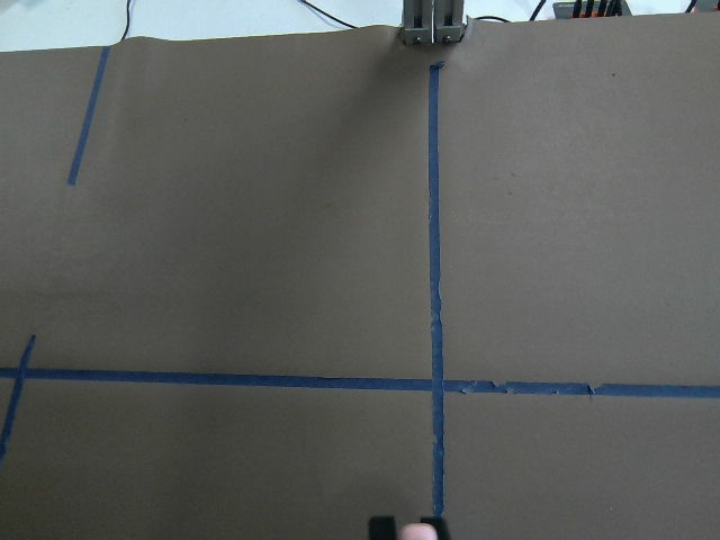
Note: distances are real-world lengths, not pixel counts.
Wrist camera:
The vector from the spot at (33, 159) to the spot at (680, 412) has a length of 70.2cm.
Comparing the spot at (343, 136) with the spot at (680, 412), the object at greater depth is the spot at (343, 136).
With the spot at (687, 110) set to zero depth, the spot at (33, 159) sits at 7.8cm.
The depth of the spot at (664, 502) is 40.2cm.
